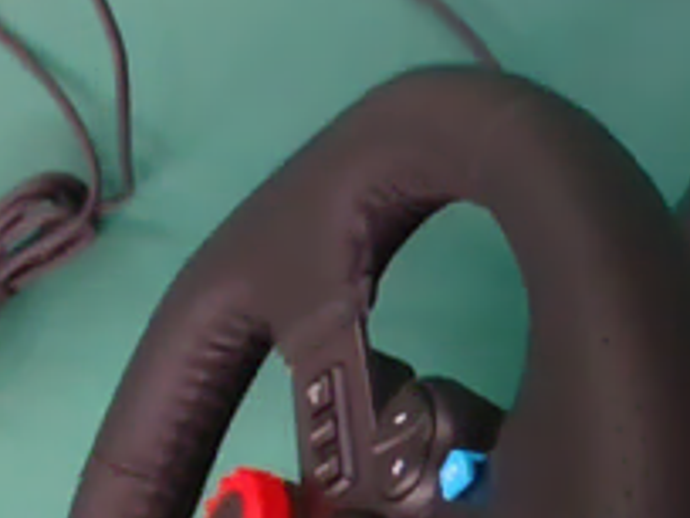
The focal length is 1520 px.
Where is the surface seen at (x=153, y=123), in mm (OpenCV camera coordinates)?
(-64, -46, 549)

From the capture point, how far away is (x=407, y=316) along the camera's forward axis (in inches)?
20.24

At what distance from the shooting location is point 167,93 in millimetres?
546

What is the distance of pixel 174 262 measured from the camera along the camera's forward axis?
1.810 feet

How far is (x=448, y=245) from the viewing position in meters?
0.505

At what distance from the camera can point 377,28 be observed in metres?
0.509

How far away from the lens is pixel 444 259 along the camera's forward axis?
50.6 cm

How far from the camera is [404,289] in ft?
1.683

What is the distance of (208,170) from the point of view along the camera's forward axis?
54.2 cm

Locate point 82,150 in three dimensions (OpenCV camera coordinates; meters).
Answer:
(-0.089, -0.037, 0.561)

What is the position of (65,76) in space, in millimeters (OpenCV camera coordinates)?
(-94, -62, 562)

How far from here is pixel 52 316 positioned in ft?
1.890
